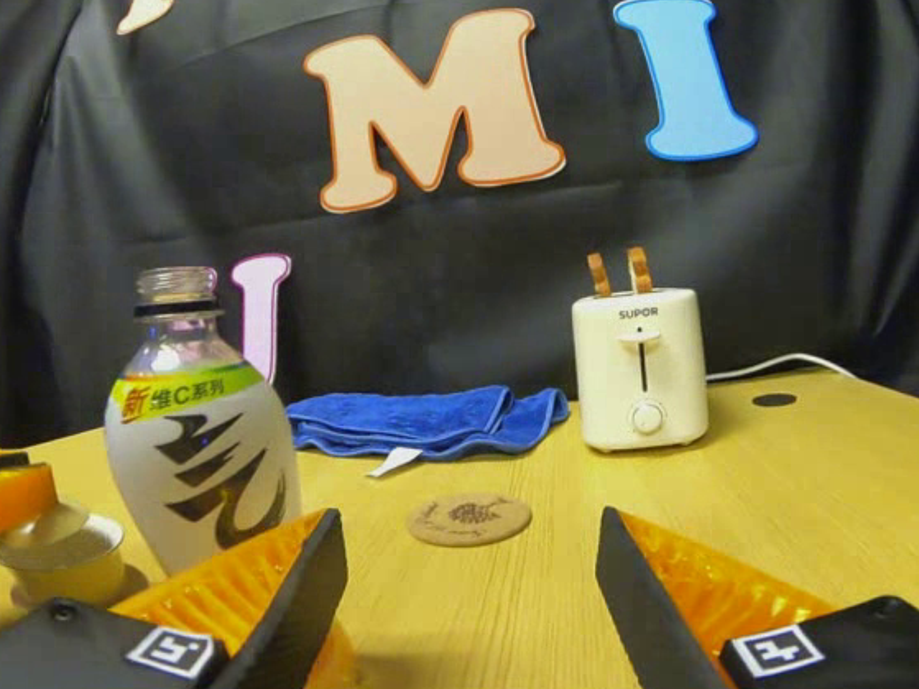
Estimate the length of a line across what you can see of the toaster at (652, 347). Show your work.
Physical span ≈ 12.2 cm
Edges: (576, 354), (702, 344)
Span in pixels = sqrt((702 - 576)^2 + (354 - 344)^2) = 126 px
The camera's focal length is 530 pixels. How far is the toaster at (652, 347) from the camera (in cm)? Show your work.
Distance = focal length * physical span / span in pixels = 530 * 12.2 / 126 = 51.3 cm
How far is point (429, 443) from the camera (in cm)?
55.7
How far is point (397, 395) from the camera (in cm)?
81.4
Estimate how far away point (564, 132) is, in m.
0.724
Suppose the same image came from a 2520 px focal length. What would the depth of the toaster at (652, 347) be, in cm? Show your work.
Distance = focal length * physical span / span in pixels = 2520 * 12.2 / 126 = 244.0 cm
